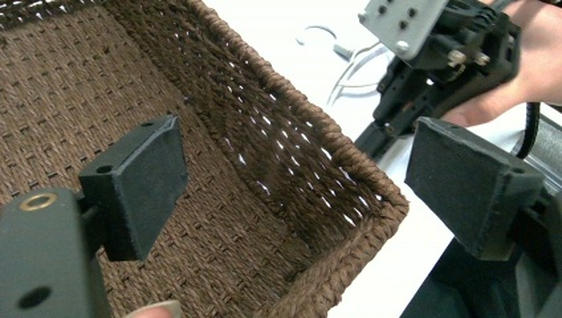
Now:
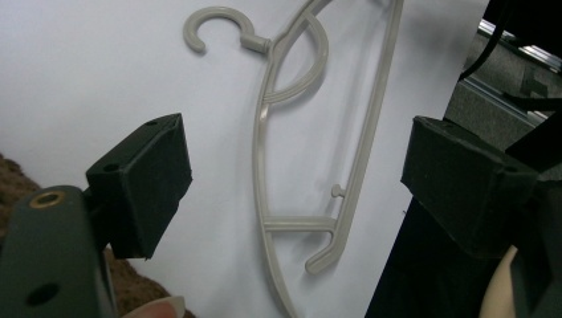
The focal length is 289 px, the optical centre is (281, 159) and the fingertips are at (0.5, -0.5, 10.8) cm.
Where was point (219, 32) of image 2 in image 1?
[316, 33]
